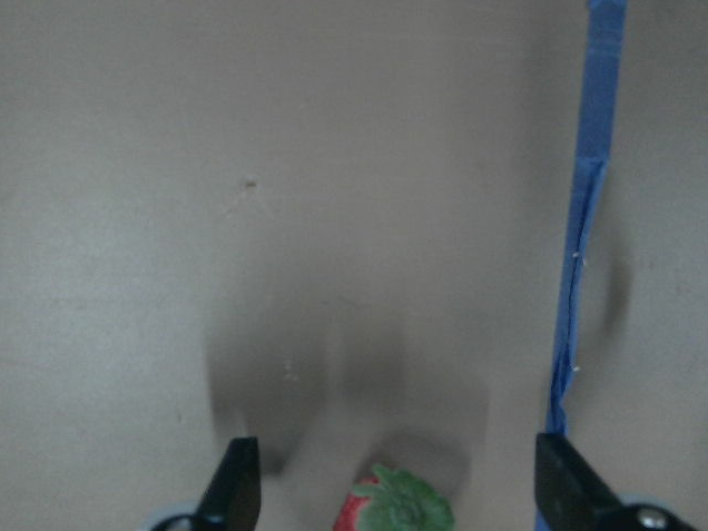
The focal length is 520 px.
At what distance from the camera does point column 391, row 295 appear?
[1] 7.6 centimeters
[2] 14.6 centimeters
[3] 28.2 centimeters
[2] 14.6 centimeters
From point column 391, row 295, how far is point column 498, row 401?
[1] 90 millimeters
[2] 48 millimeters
[2] 48 millimeters
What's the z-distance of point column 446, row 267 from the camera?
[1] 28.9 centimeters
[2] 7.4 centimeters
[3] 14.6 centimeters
[3] 14.6 centimeters
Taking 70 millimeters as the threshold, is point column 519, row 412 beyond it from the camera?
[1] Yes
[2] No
[1] Yes
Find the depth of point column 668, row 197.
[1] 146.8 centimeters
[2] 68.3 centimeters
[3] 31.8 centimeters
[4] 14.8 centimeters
[4] 14.8 centimeters
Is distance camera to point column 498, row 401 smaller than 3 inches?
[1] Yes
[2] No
[2] No
